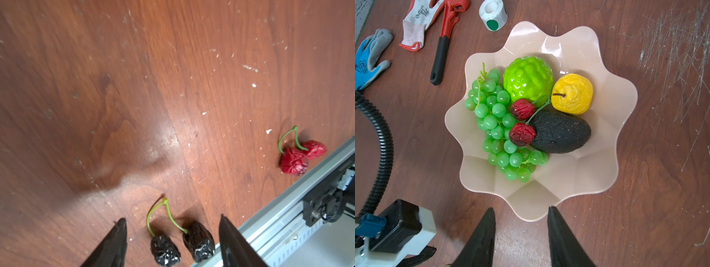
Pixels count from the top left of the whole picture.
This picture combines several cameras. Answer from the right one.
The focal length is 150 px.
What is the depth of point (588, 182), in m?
0.172
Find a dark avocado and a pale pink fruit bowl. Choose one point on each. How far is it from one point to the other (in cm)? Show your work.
Dark avocado: pixel (561, 133), depth: about 18.5 cm
Pale pink fruit bowl: pixel (617, 96), depth: about 18.0 cm
Gap across the image: about 7.8 cm
Depth gap = 18.5 - 18.0 = 0.5 cm
Straight-line distance = sqrt(gap across the image^2 + depth gap^2) = sqrt(7.8^2 + 0.5^2) = 7.8 cm
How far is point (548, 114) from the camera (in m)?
0.199
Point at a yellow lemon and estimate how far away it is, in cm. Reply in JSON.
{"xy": [573, 94], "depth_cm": 17.5}
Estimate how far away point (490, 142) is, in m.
0.215
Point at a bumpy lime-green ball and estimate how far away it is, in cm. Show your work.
Position in the image: (528, 77)
Opposite edges: (503, 75), (553, 86)
Size in the image = sqrt((553 - 503)^2 + (86 - 75)^2) = 51 px
True size: about 7.0 cm
Depth = focal length * true size / size in the image = 150 * 7.0 / 51 = 20.6 cm
